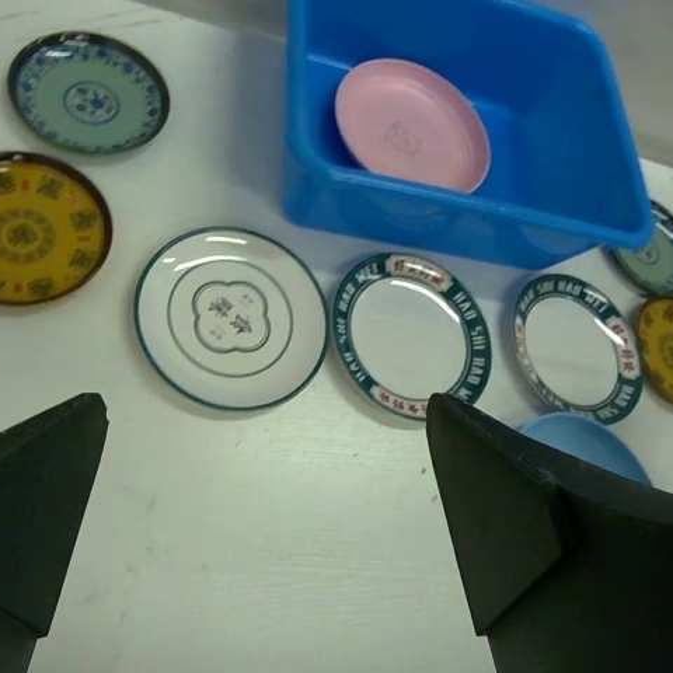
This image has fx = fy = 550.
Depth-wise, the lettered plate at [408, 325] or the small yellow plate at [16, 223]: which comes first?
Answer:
small yellow plate
